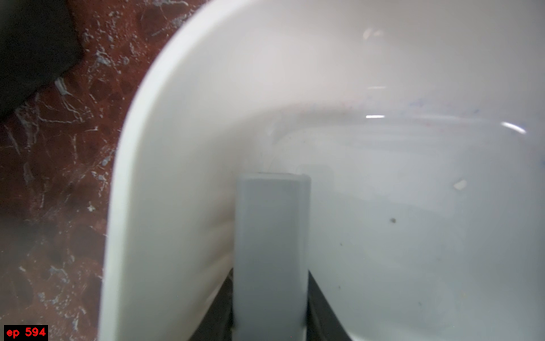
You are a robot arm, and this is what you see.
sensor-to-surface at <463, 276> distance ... 8.3 cm
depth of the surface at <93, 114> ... 13.9 cm
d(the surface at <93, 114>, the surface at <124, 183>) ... 13.4 cm
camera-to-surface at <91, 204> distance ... 13.6 cm
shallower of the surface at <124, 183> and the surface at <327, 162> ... the surface at <124, 183>
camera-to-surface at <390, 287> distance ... 9.0 cm
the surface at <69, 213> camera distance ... 14.0 cm
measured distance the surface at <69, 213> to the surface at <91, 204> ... 2.1 cm
